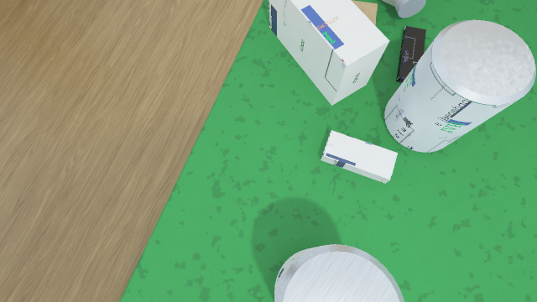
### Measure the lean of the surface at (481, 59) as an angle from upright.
90 degrees

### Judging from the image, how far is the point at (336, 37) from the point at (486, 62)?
115mm

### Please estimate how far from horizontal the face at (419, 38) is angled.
0 degrees

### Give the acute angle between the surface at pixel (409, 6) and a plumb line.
0 degrees

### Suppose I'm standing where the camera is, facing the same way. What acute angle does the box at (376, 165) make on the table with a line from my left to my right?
21 degrees

